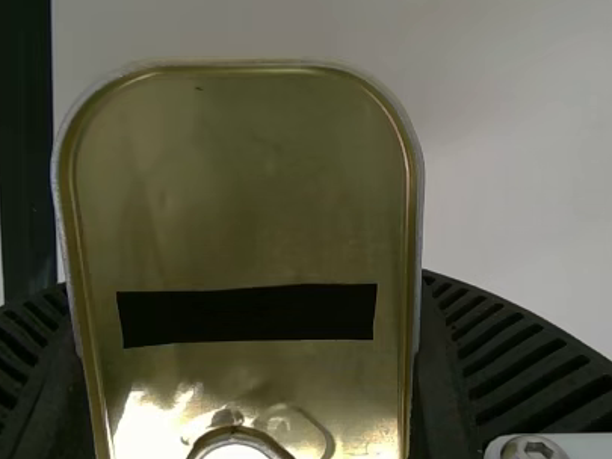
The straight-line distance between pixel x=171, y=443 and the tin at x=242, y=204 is 41 mm.
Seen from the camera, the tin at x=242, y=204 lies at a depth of 89 mm.
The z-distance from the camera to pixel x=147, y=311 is 91 mm.
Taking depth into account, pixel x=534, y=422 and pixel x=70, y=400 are 65 mm apart.
